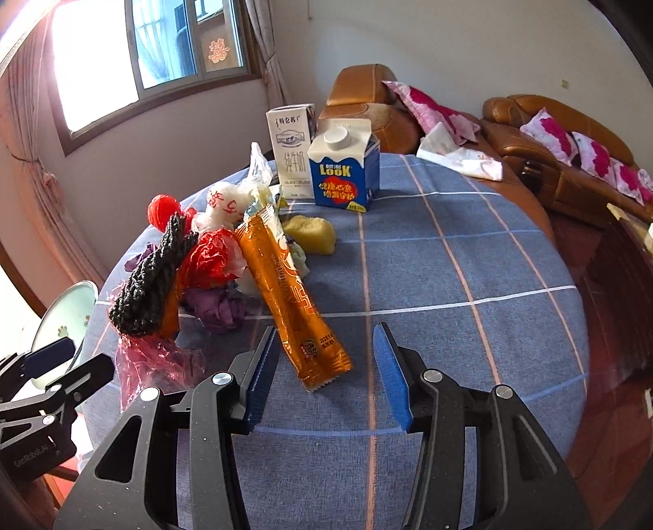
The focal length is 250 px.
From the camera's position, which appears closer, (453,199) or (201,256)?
(201,256)

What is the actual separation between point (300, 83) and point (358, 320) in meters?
2.639

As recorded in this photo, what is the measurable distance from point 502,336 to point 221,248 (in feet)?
0.735

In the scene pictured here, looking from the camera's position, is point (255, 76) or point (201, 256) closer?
point (201, 256)

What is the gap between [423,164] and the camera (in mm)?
376

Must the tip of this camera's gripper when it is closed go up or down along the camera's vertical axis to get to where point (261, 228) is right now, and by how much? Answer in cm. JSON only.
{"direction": "up", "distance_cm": 6.9}

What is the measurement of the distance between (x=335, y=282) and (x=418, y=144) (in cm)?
113.0

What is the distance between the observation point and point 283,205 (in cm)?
30.7

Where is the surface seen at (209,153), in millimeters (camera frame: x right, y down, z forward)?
(-821, -816, 1550)

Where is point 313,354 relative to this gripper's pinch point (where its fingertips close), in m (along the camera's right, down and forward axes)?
(-0.007, 0.020, 0.026)

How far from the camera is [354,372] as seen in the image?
15.9 cm

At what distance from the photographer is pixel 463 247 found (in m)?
0.232

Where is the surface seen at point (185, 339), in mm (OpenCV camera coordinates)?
(-121, 64, 192)

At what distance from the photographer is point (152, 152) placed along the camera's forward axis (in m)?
1.099

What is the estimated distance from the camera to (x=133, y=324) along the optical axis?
13.4 centimetres

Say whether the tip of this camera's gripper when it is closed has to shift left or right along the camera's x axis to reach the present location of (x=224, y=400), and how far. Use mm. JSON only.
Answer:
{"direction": "left", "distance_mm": 33}

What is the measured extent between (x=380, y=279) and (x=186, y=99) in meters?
1.757

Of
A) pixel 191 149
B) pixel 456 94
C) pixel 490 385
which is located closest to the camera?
pixel 490 385

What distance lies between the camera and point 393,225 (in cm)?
27.5

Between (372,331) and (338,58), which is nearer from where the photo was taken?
(372,331)

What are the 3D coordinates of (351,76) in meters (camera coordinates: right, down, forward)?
(0.159, -1.078, 1.122)

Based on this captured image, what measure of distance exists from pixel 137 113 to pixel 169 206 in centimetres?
133.3

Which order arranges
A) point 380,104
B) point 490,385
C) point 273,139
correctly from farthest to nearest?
1. point 380,104
2. point 273,139
3. point 490,385

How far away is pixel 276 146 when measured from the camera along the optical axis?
0.299 metres

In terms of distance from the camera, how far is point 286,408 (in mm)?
145

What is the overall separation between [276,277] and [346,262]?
85mm

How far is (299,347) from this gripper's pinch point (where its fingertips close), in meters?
0.033
